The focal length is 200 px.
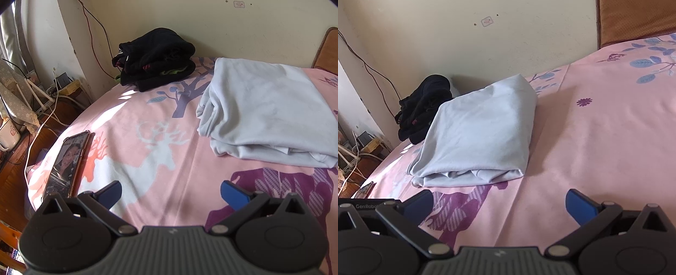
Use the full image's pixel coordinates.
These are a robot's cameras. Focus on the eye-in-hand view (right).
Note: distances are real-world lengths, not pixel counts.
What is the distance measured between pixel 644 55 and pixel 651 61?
0.131ft

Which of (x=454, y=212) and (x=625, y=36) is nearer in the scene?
(x=454, y=212)

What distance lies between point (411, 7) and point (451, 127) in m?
0.534

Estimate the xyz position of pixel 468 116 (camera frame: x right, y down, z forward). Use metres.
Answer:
(-0.062, -0.034, 0.324)

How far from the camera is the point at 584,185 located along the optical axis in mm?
157

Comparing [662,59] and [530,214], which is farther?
[662,59]

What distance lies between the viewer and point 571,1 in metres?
0.419

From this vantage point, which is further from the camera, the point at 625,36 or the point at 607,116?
the point at 625,36

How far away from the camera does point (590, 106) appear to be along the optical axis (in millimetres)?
263

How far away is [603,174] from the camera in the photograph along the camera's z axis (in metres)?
0.156

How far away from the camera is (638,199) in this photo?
11.8 centimetres

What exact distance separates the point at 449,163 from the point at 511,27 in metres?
0.443

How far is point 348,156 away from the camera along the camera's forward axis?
0.662 meters

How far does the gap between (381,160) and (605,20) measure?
942mm

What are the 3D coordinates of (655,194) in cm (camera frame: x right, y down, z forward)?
(10.8, 4.0, 11.3)

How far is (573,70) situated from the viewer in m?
0.442

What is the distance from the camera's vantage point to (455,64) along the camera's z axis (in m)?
0.636
